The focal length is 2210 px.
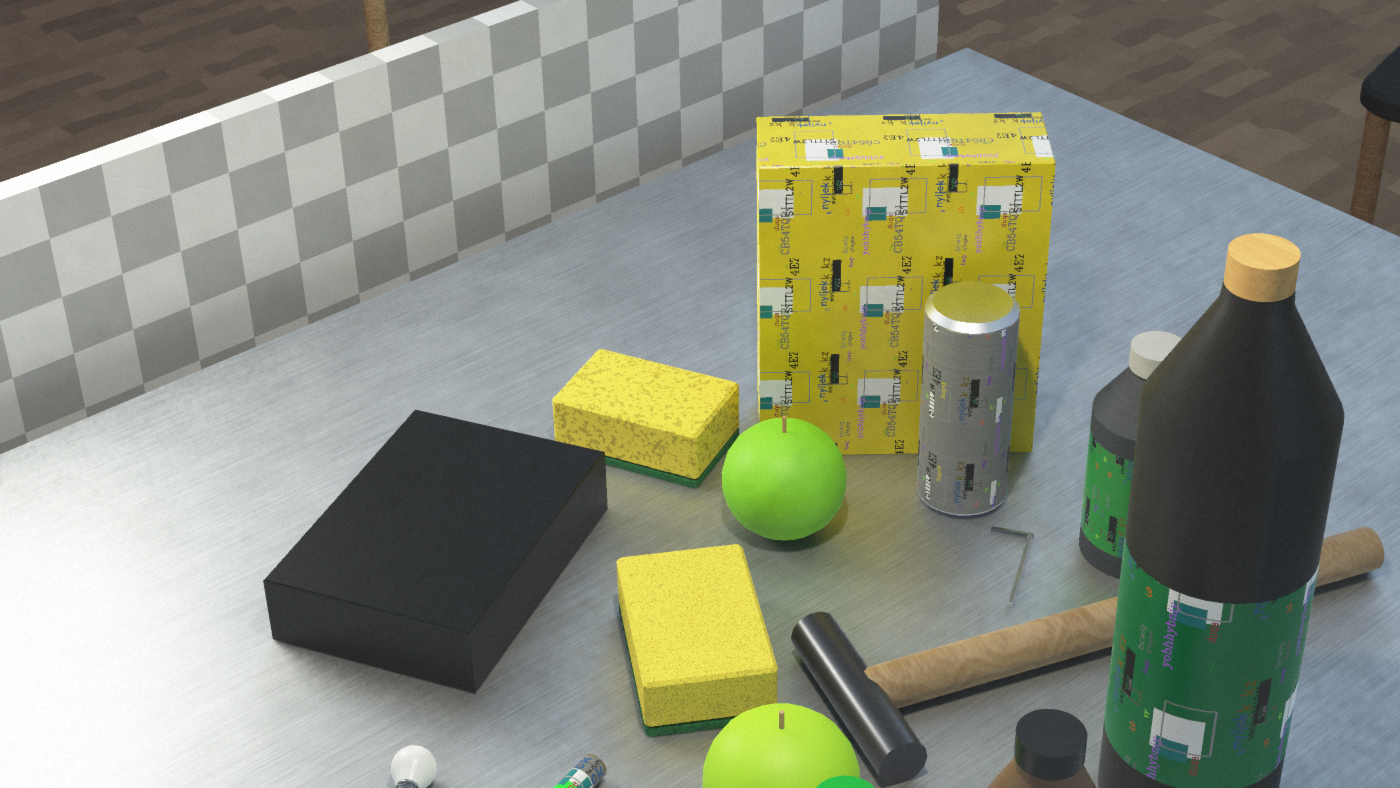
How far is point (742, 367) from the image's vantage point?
56.29 inches

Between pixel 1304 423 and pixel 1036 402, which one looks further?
pixel 1036 402

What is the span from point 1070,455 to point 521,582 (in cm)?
35.8

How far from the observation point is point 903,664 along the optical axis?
1.149 m

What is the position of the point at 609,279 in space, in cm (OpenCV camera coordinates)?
(-6.2, -7.9, 152.4)

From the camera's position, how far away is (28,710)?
1170 millimetres

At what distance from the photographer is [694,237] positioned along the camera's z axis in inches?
61.78

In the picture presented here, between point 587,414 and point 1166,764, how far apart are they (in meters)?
0.435

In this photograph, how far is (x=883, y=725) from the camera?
111.0 cm

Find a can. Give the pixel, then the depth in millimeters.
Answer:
(967, 397), 1242 millimeters

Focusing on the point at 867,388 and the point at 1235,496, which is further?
the point at 867,388

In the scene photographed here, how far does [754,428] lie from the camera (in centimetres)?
126.5

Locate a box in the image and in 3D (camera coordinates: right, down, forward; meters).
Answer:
[883,256], at (0.105, -0.079, 1.268)

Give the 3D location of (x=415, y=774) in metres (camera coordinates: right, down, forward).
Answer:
(-0.142, 0.189, 1.099)

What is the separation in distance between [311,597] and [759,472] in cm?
25.7

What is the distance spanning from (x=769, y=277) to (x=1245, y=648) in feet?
1.282

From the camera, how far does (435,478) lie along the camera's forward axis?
49.72 inches

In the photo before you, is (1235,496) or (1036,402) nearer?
(1235,496)

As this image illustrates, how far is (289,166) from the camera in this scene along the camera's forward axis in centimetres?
147.3
